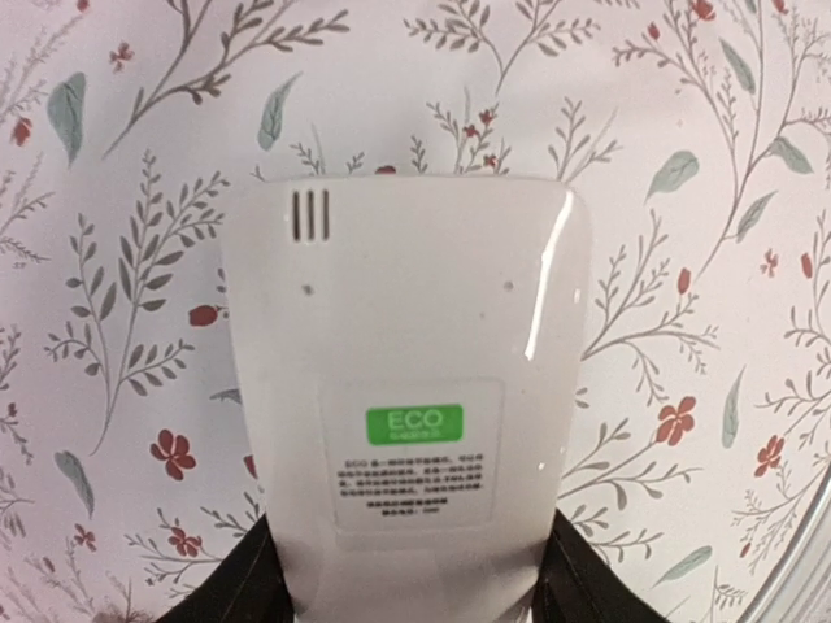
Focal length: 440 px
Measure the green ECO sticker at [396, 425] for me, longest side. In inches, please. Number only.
0.6
